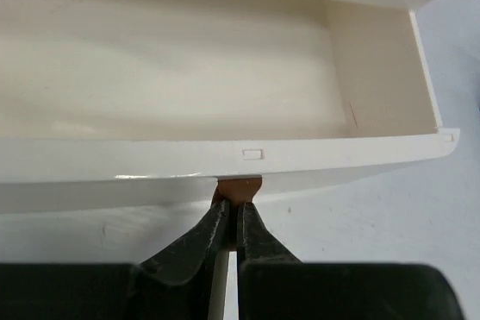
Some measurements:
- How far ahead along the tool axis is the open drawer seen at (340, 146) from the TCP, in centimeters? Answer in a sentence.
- Along the gripper's pointing direction, the open drawer seen at (340, 146) lies ahead of the fingertips by 2.6 cm.
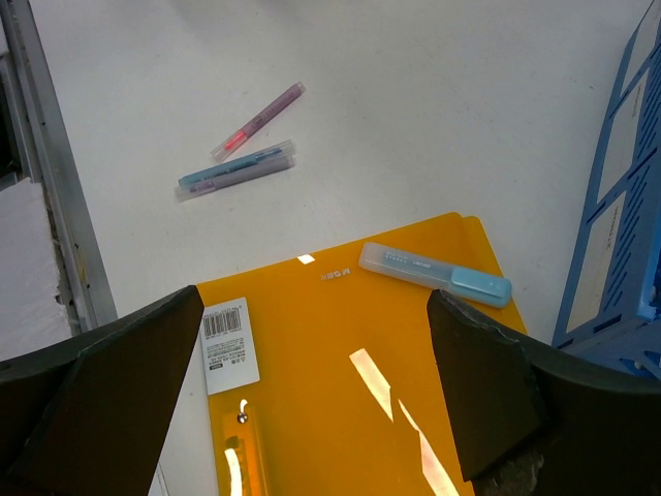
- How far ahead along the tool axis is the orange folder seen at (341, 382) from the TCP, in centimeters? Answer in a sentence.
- Along the gripper's pointing direction, the orange folder seen at (341, 382) lies ahead of the fingertips by 3.5 cm.
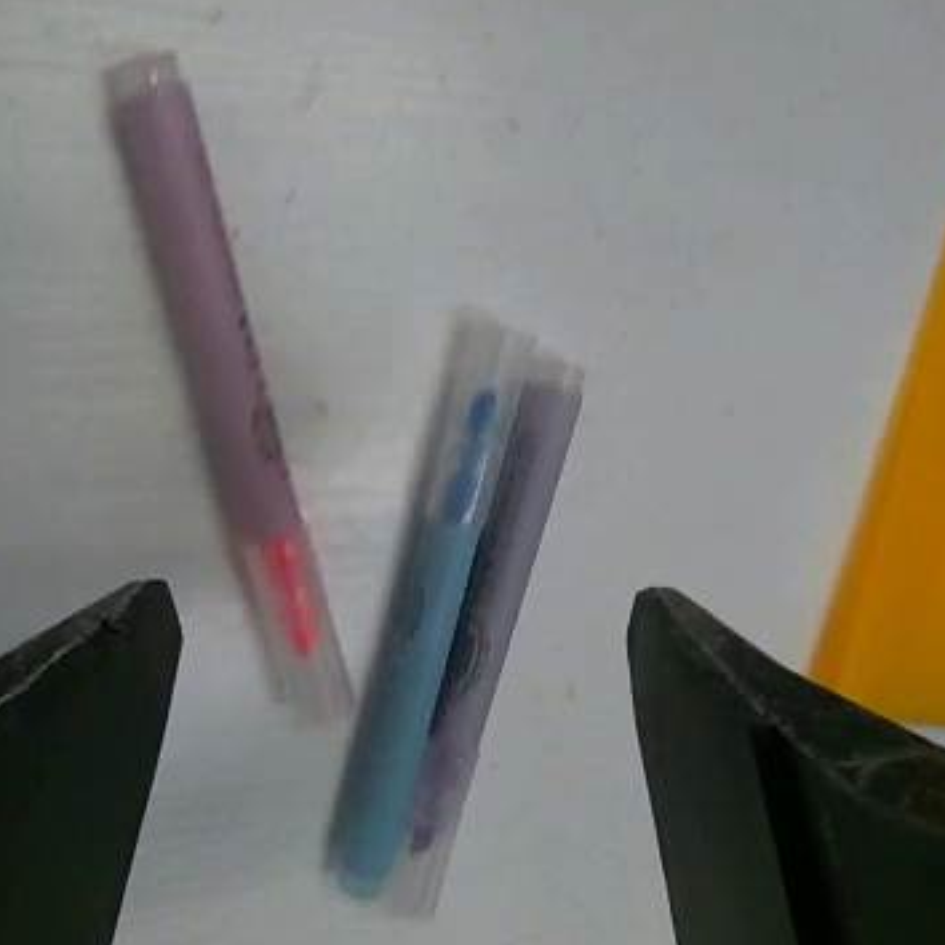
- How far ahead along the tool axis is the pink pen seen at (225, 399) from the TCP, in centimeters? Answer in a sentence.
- Along the gripper's pointing direction, the pink pen seen at (225, 399) lies ahead of the fingertips by 4.3 cm.
